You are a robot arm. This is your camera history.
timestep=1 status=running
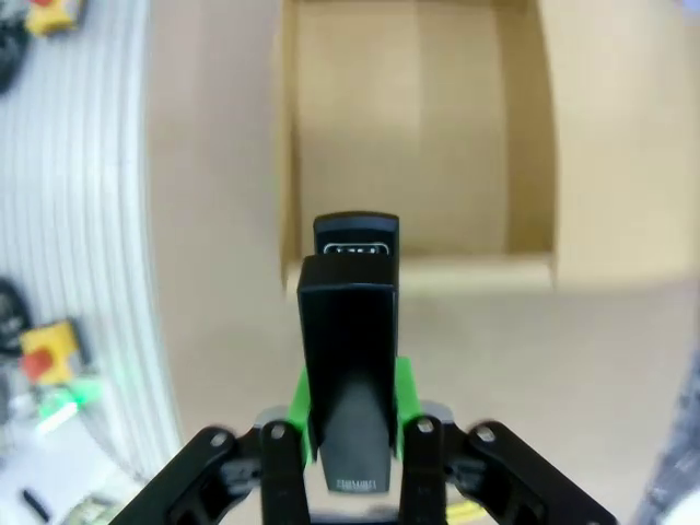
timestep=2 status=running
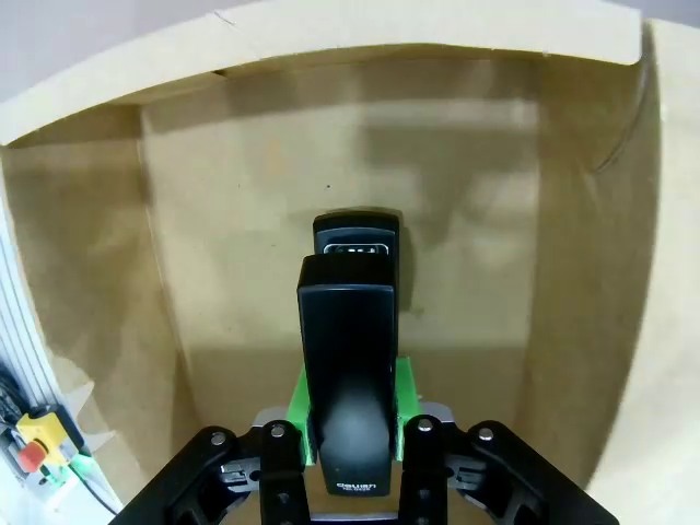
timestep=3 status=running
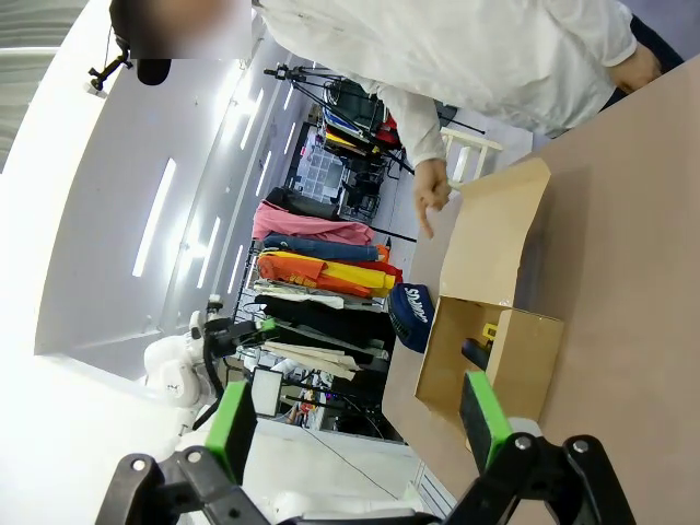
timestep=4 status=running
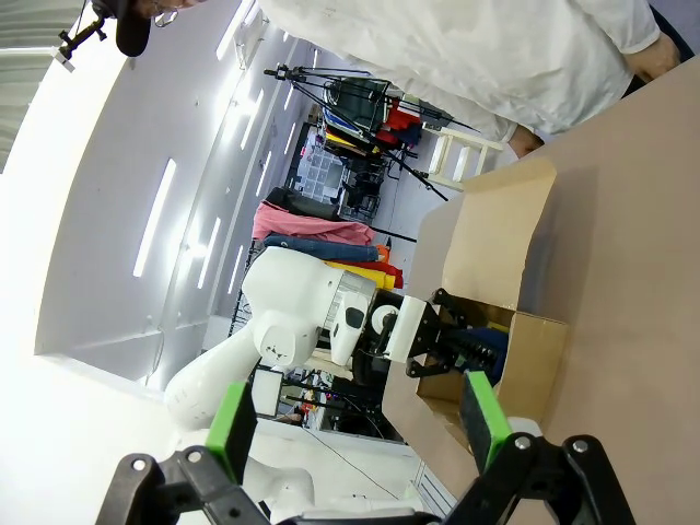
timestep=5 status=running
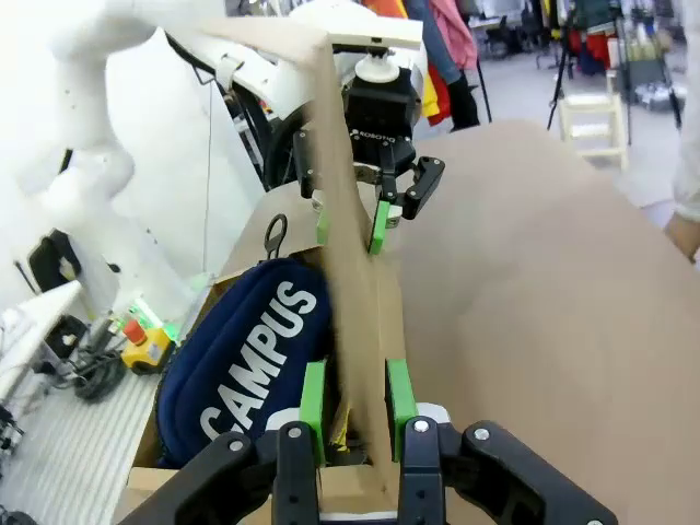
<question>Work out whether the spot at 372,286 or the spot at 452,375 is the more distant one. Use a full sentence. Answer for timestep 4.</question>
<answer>Between the spot at 452,375 and the spot at 372,286, the one that lies farther from the camera is the spot at 452,375.</answer>
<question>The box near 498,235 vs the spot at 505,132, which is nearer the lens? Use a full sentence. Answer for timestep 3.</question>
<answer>Comparing the box near 498,235 with the spot at 505,132, the nearer to the camera is the box near 498,235.</answer>
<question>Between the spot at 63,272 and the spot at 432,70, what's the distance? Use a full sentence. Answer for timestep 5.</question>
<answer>The distance of the spot at 63,272 from the spot at 432,70 is about 2075mm.</answer>
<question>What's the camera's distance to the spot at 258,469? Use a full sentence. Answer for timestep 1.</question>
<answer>From the look of it, the spot at 258,469 is 106mm from the camera.</answer>
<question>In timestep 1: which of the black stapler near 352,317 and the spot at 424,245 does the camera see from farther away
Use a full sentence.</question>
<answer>Comparing the spot at 424,245 and the black stapler near 352,317, the more distant object is the spot at 424,245.</answer>
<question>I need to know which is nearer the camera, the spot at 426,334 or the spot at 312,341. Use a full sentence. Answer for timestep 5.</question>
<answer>From the camera's viewpoint, the closer of the spot at 426,334 and the spot at 312,341 is the spot at 312,341.</answer>
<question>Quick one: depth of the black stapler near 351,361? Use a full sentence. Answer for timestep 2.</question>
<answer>Looking through the camera, the black stapler near 351,361 is about 122mm away.</answer>
